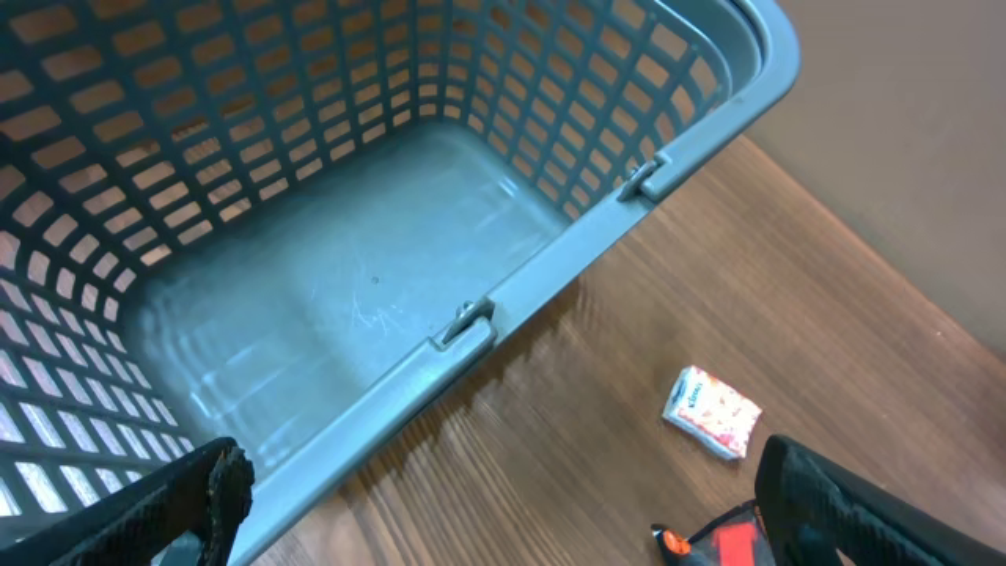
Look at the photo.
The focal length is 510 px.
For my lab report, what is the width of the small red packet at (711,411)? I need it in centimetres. 7.2 centimetres
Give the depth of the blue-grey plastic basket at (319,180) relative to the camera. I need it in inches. 18.6 inches
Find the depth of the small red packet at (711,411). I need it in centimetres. 43.5 centimetres
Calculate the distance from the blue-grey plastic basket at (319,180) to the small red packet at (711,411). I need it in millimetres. 406 millimetres
